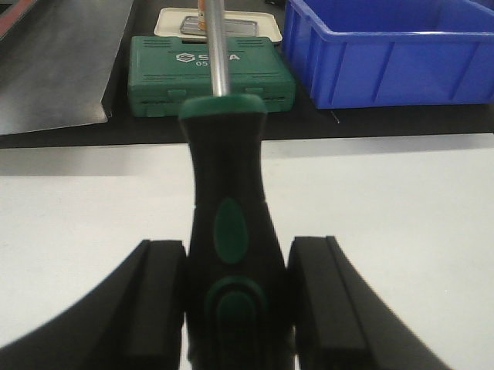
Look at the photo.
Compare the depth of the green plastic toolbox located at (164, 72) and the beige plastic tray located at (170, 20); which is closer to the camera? the green plastic toolbox
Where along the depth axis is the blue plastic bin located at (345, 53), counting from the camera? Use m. around 0.763 meters
